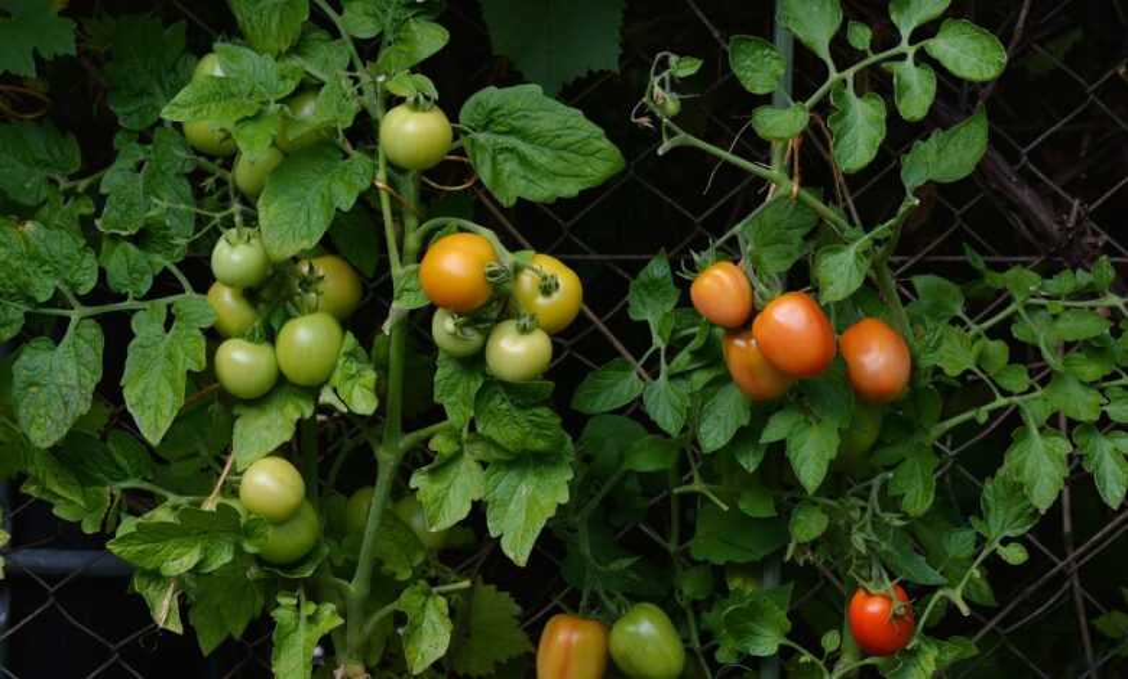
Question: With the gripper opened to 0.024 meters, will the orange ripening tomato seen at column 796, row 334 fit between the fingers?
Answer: No.

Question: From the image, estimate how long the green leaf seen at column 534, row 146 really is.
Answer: 0.11 meters.

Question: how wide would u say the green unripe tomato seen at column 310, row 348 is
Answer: 0.05 meters.

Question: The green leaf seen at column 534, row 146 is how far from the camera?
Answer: 1.60 meters.

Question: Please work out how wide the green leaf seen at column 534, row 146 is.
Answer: 0.08 meters.

